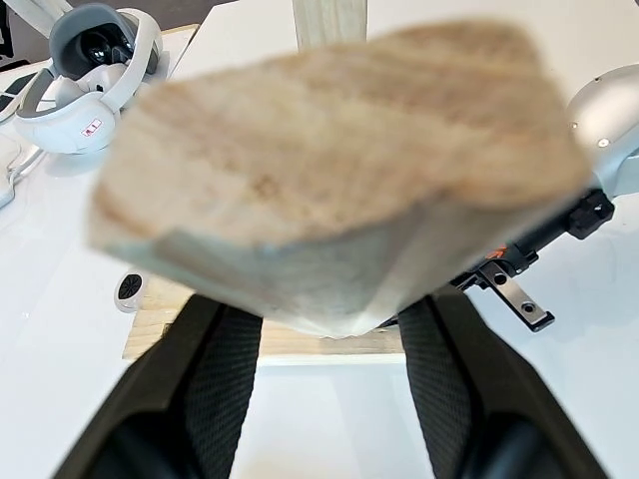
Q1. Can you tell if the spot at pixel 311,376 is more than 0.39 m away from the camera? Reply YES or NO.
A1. NO

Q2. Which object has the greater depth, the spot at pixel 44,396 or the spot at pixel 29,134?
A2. the spot at pixel 29,134

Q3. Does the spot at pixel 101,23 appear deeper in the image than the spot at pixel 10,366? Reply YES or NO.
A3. YES

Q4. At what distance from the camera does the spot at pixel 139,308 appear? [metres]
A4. 0.284 m

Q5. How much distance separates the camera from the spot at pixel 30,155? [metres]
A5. 0.471 m

